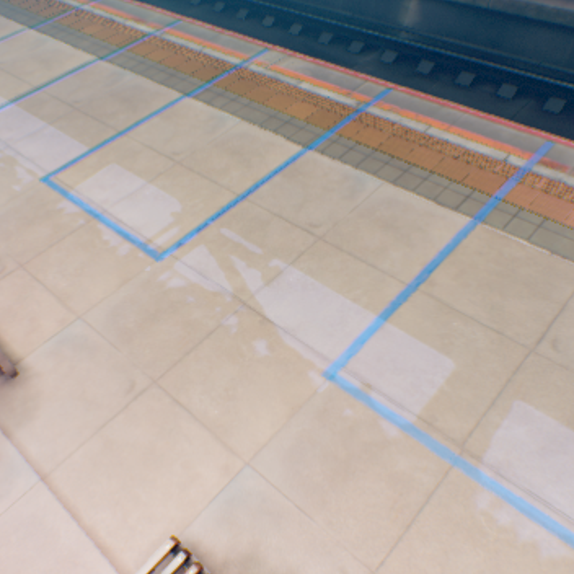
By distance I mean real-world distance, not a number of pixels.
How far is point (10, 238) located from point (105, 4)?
902cm

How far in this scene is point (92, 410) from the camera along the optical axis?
18.6 feet

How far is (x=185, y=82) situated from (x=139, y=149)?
92.9 inches

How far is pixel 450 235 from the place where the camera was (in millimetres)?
7156

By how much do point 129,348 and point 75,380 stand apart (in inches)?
28.1

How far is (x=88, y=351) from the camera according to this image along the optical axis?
6.20 metres

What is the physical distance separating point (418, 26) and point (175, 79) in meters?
6.71

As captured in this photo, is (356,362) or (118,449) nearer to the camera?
(118,449)

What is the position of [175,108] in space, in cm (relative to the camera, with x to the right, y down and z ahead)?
(-212, -333, 989)

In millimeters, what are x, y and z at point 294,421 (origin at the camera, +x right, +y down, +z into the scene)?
(68, 1425, 5438)

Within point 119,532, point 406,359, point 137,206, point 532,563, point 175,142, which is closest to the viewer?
point 532,563

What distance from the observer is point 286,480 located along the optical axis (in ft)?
16.5

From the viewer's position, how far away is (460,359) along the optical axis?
5838 millimetres

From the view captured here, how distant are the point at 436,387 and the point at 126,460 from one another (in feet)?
11.0

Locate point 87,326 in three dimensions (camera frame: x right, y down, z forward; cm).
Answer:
(-253, 51, 646)

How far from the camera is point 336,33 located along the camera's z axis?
14068 millimetres

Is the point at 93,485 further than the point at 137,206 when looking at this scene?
No

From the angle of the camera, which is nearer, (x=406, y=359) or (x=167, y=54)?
(x=406, y=359)

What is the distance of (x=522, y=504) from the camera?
4.76 m

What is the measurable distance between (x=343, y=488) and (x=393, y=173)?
501cm

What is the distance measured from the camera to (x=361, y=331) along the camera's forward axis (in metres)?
6.17

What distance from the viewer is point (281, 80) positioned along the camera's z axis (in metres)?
10.4

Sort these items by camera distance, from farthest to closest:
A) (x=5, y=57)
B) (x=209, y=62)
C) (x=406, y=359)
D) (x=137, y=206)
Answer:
(x=5, y=57) → (x=209, y=62) → (x=137, y=206) → (x=406, y=359)
